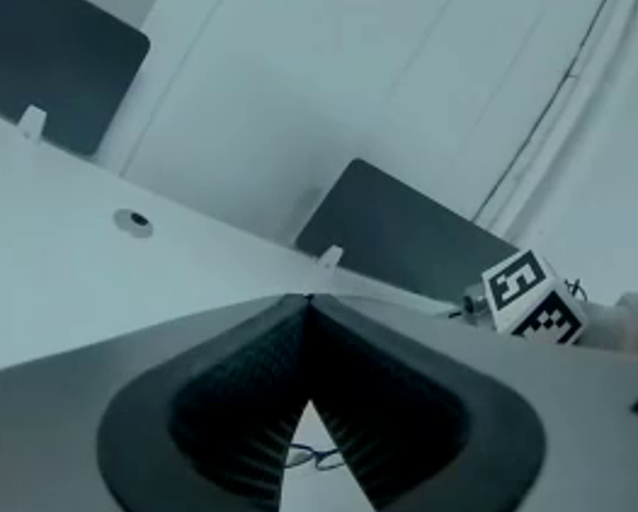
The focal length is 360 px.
If you measured from the camera, would pixel (x=35, y=98) or pixel (x=345, y=44) be closer?
[A] pixel (x=345, y=44) [B] pixel (x=35, y=98)
[B] pixel (x=35, y=98)
What's the camera depth reading for pixel (x=25, y=129)?
[A] 0.28 metres [B] 0.49 metres
[B] 0.49 metres
does the camera sit more than 0.48 metres from pixel (x=158, y=192)
[A] No [B] Yes
[B] Yes
From this vantage point, how far off is pixel (x=185, y=292)?
[A] 0.81 metres [B] 0.51 metres
[B] 0.51 metres
Estimate how far pixel (x=78, y=222) lies from pixel (x=25, y=129) in the physical scene.
[A] 0.10 metres [B] 0.22 metres
[B] 0.22 metres
How far from the camera would you say pixel (x=78, y=222) is?
[A] 0.30 metres [B] 0.47 metres [C] 0.19 metres [D] 0.12 metres
[B] 0.47 metres
